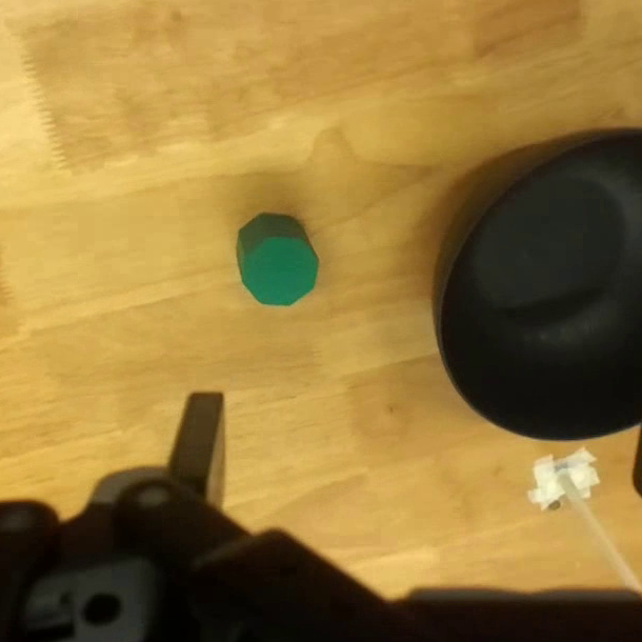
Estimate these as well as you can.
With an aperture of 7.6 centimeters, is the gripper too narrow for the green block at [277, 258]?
Nope
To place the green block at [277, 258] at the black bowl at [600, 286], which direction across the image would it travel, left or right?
Right
